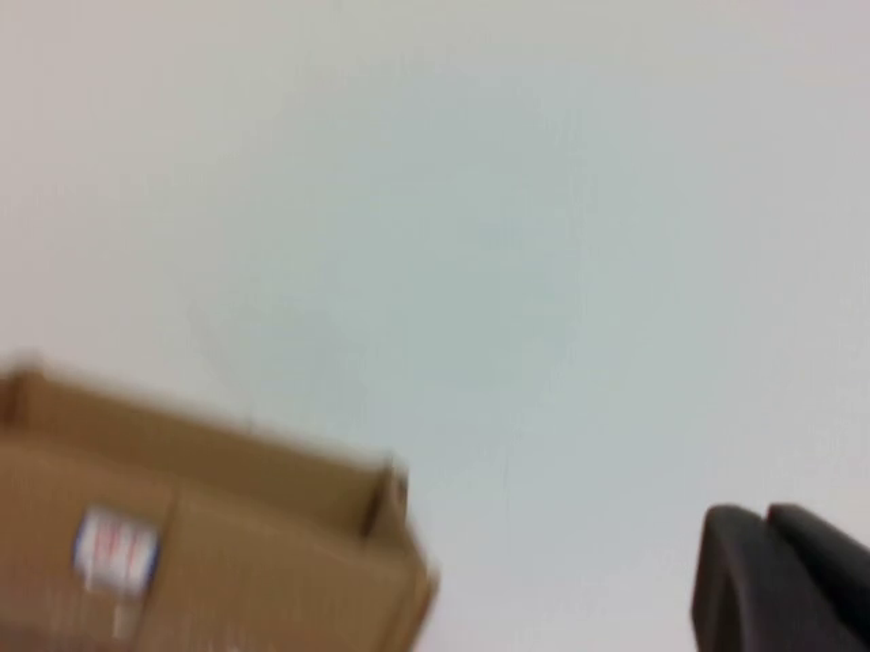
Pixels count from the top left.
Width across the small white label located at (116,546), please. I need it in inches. 1.5 inches
